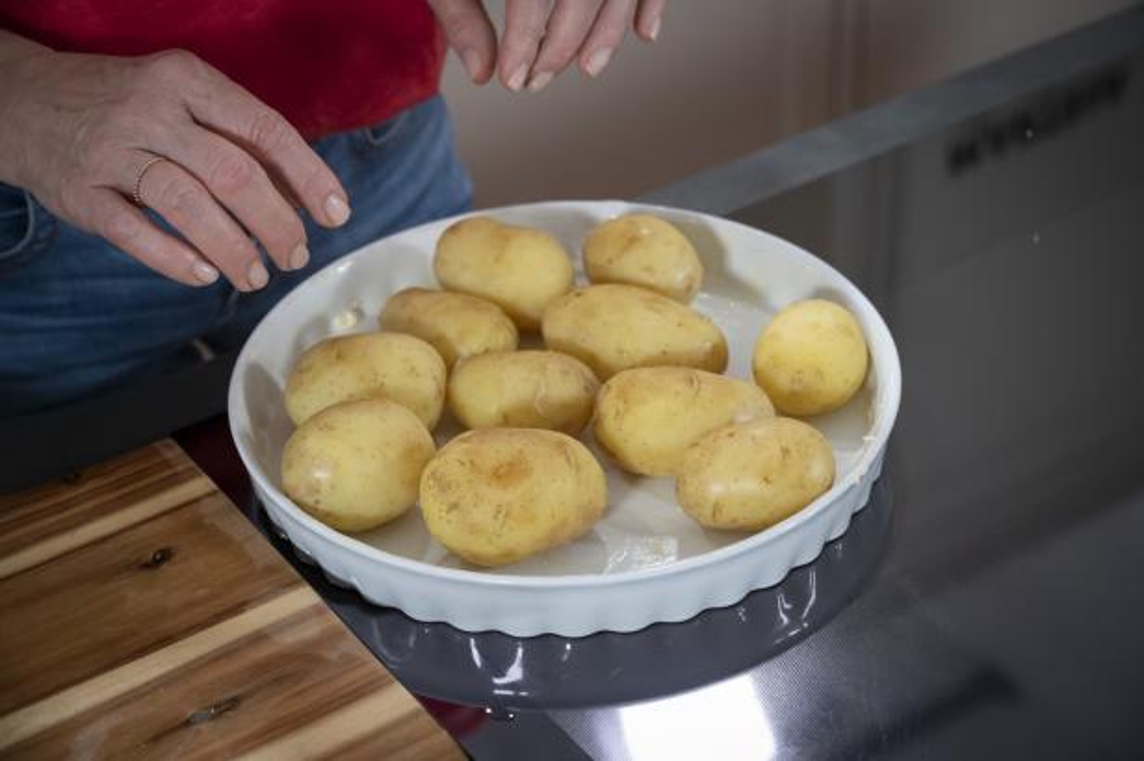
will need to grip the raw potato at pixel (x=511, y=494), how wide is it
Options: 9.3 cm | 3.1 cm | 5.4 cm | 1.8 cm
5.4 cm
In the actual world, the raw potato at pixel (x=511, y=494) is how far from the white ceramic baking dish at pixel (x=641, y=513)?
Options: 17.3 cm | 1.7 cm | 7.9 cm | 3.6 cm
7.9 cm
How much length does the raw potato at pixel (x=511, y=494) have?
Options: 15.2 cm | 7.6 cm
7.6 cm
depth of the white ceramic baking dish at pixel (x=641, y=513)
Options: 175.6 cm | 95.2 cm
95.2 cm
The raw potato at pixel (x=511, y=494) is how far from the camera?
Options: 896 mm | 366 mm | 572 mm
896 mm
